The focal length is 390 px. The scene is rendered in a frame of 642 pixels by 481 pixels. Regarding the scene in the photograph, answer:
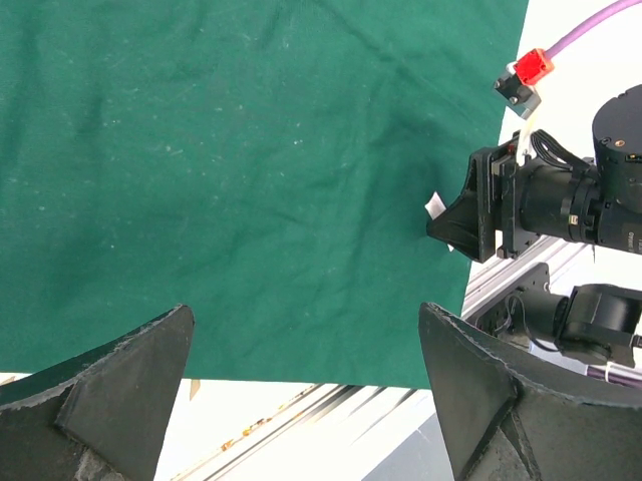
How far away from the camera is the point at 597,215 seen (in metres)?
0.27

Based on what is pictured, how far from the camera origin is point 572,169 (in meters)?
0.29

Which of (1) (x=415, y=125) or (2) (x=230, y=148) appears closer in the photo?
(2) (x=230, y=148)

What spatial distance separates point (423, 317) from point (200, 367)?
7.44 inches

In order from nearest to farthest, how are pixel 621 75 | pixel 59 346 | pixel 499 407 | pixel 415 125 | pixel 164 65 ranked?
pixel 499 407
pixel 59 346
pixel 164 65
pixel 415 125
pixel 621 75

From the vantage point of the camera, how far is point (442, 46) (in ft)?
1.30

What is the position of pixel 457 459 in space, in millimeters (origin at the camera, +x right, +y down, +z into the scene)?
(36, 60, 107)

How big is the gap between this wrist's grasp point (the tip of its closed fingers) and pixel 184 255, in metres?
0.14

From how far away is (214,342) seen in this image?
275mm

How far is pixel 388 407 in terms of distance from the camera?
1.301ft

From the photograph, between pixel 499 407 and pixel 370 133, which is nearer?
pixel 499 407

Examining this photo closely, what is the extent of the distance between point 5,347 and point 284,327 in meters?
0.17

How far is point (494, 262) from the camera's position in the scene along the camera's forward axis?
0.50 meters

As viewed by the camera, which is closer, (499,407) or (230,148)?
(499,407)

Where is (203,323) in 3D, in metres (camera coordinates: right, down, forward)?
(-0.086, 0.055, 0.269)

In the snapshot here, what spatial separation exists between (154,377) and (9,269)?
0.15m

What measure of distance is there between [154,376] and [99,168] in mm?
160

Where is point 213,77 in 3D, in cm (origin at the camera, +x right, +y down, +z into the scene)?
(-7.6, -11.0, 25.8)

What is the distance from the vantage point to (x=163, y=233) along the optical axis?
24.7cm

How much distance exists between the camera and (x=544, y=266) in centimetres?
57.3

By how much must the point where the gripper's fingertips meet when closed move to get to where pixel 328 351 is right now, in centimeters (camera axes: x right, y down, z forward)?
(0.9, 6.9, 19.1)

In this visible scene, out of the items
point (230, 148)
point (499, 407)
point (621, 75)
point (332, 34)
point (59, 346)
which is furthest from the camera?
point (621, 75)

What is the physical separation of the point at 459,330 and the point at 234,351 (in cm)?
21.1

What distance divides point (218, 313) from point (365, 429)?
20.3cm

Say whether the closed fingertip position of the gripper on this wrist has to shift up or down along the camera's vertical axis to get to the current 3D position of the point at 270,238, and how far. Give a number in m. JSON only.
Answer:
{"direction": "up", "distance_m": 0.028}

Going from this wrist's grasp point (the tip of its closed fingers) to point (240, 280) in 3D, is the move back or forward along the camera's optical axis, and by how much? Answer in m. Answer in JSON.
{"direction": "forward", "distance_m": 0.135}

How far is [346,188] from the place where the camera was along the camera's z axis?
13.22 inches
